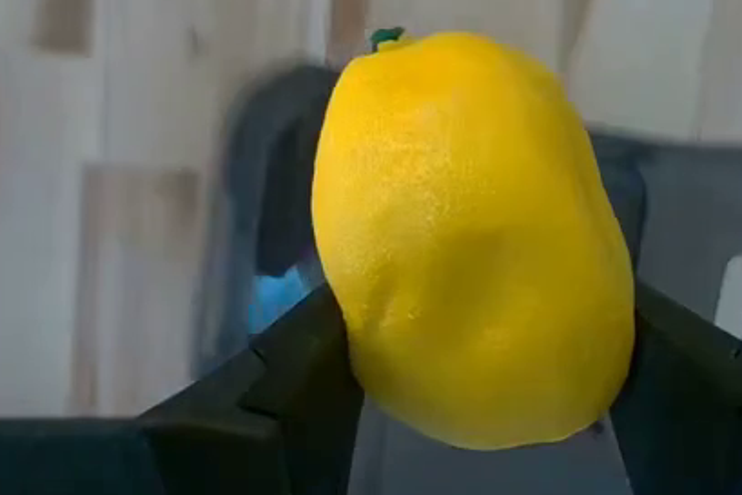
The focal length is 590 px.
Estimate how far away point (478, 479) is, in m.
0.279
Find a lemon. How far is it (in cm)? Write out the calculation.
Pixel: (472, 249)
Opposite edges: (410, 42), (529, 443)
Span in the image = sqrt((529 - 410)**2 + (443 - 42)**2) = 418 px
Physical span ~ 6.2 cm
Distance from the camera = focal length * physical span / span in the image = 590 * 6.2 / 418 = 8.8 cm
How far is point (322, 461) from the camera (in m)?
0.074
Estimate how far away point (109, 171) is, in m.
0.228
